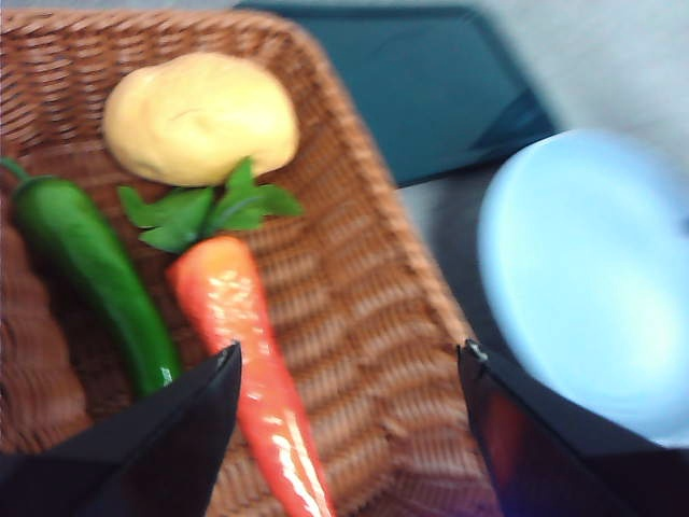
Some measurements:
Less than 0.09m between the lens and the green pepper at pixel <92, 276>? No
How far from the camera would you say the yellow potato at pixel <199, 119> is? I need it in metres. The depth is 0.229m.
I'd like the distance from the camera to pixel <81, 229>. I need it in metres. Roughly 0.211m.
Between pixel <608, 383> and the wicker basket at pixel <366, 269>, which is at greater depth? Pixel <608, 383>, I'd say.
